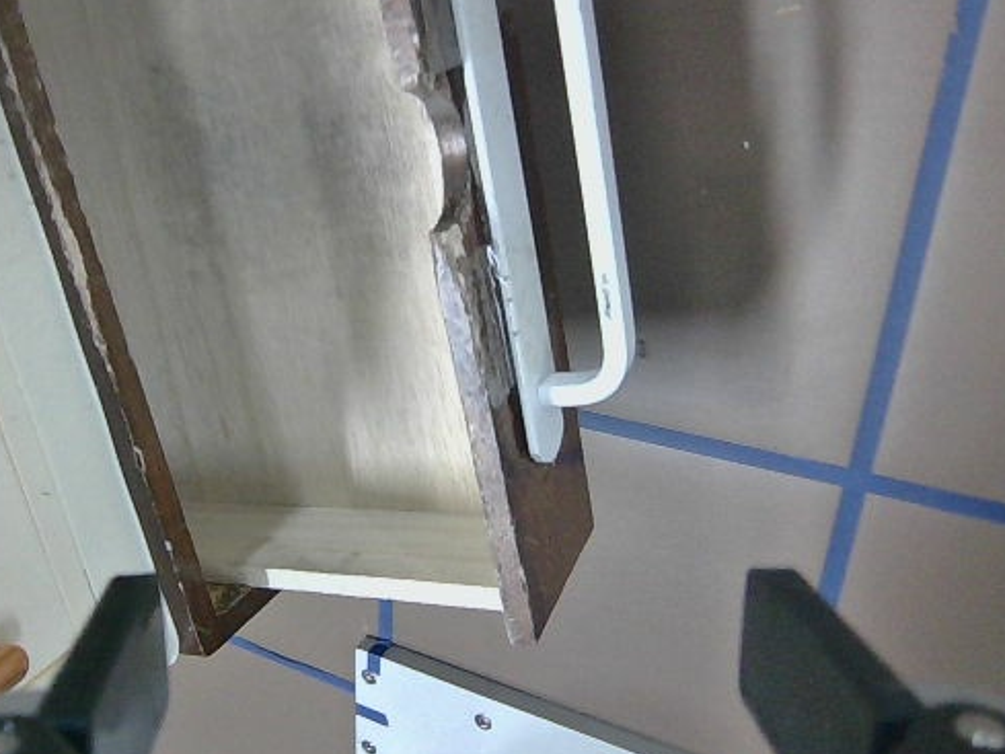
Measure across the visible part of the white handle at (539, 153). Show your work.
True size: about 3.7 cm
Edges: (478, 164), (608, 143)
Size in pixels = sqrt((608 - 478)^2 + (164 - 143)^2) = 132 px
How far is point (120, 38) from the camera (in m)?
0.373
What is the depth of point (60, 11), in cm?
38.1
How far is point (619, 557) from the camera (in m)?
0.501
